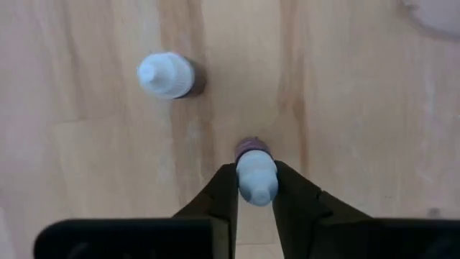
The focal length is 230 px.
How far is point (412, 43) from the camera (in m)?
0.108
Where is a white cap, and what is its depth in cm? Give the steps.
Pixel: (165, 69)
Opposite edges: (138, 75), (194, 75)
Size in pixels = 194 - 138 = 56 px
Actual size ~ 2.1 cm
Depth = focal length * actual size / size in pixels = 230 * 2.1 / 56 = 8.6 cm
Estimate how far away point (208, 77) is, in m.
0.119
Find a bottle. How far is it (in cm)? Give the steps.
Pixel: (256, 166)
Opposite edges: (237, 173), (276, 169)
Size in pixels = sqrt((276 - 237)**2 + (173 - 169)**2) = 39 px
Actual size ~ 1.5 cm
Depth = focal length * actual size / size in pixels = 230 * 1.5 / 39 = 8.8 cm
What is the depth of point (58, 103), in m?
0.130
